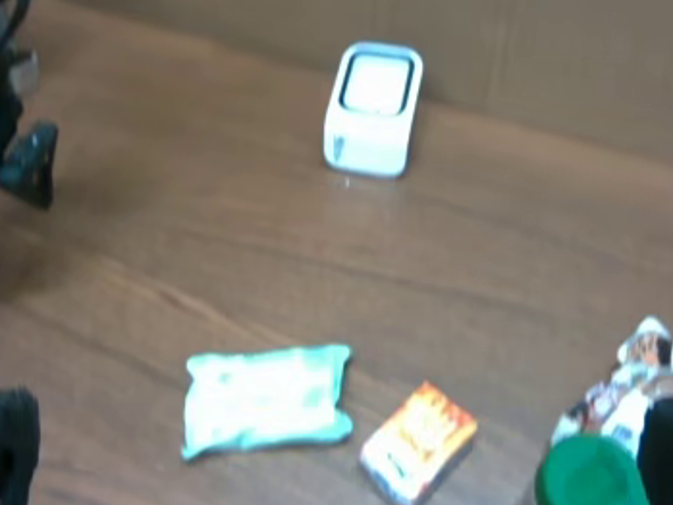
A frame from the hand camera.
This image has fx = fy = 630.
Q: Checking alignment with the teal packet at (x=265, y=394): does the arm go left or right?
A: left
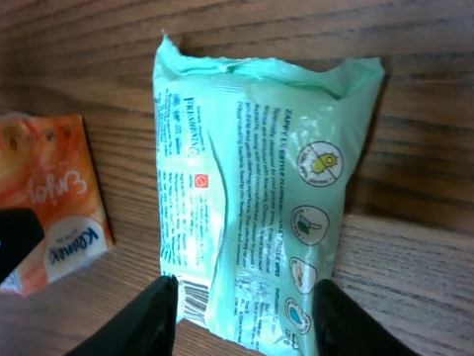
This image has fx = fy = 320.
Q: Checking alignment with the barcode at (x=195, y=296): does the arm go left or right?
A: left
